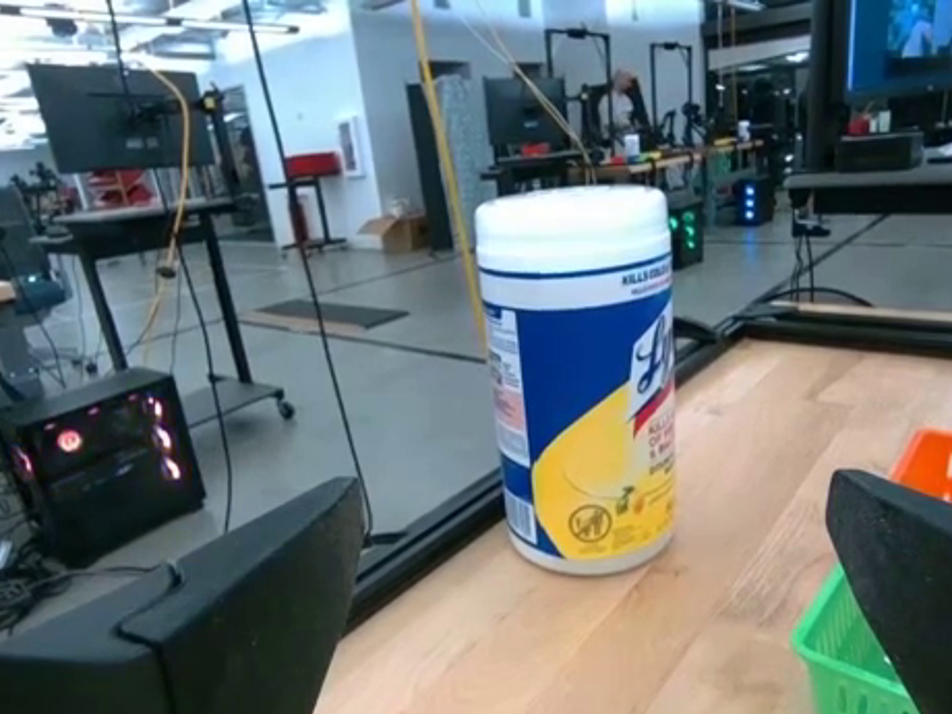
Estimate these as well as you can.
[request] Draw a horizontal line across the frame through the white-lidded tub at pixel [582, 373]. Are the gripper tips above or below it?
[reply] below
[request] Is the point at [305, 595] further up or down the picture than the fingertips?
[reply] down
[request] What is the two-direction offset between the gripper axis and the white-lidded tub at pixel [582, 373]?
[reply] right by 1.5 centimetres; down by 5.4 centimetres
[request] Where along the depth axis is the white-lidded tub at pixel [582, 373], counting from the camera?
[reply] 32.8 centimetres
